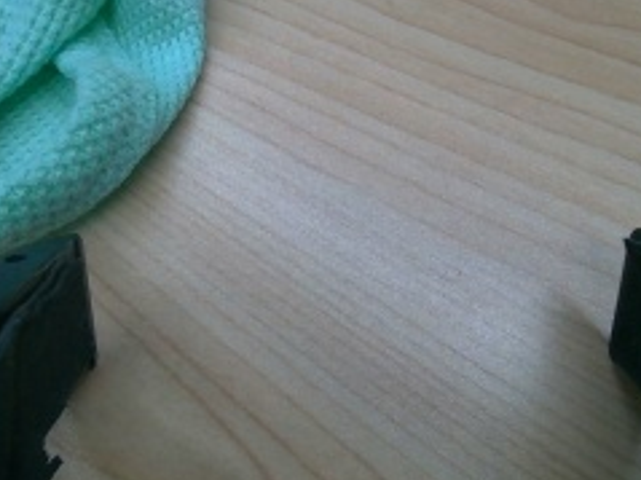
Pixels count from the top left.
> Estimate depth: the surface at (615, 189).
About 114 mm.
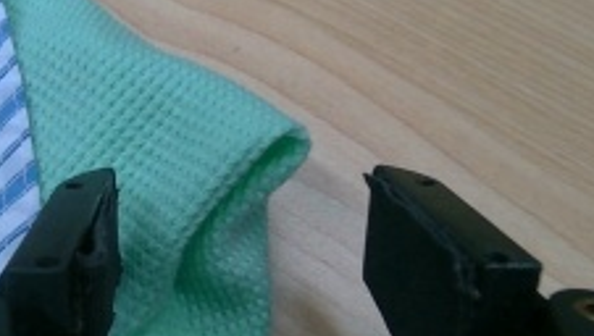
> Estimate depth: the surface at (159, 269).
About 98 mm.
